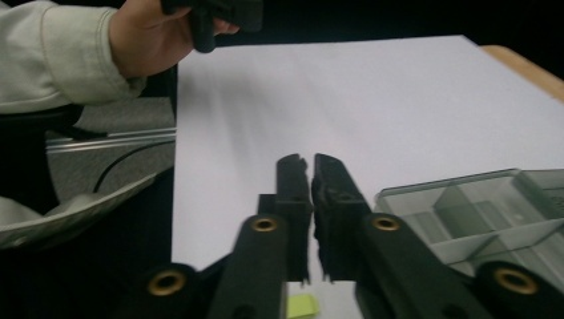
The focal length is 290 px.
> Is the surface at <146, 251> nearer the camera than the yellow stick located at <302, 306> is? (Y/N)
N.
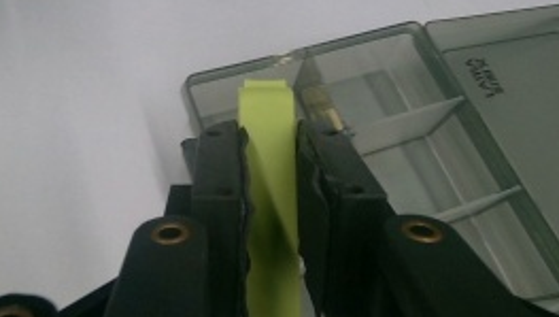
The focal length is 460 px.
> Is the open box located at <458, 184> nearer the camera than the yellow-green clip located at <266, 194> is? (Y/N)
N.
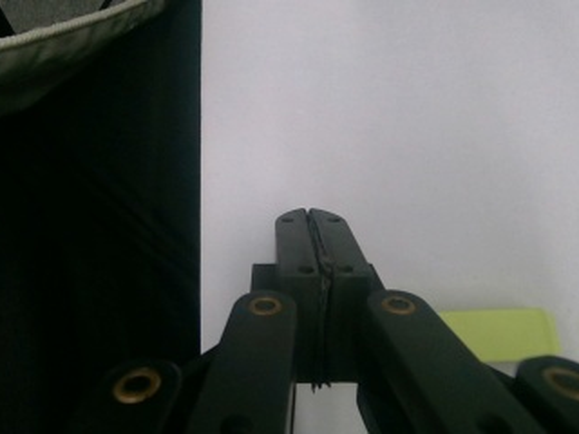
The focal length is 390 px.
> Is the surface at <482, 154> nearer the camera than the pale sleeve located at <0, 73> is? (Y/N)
Y.
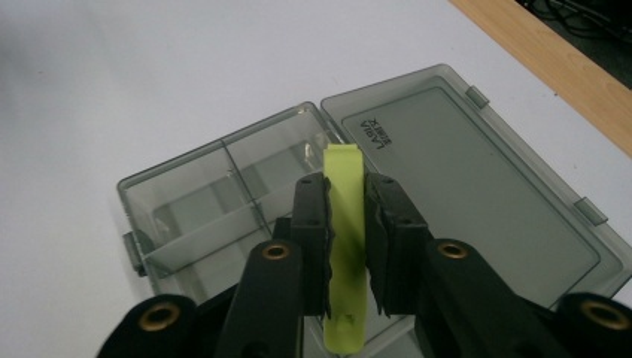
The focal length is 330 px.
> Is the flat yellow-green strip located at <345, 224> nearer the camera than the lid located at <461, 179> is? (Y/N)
Y.
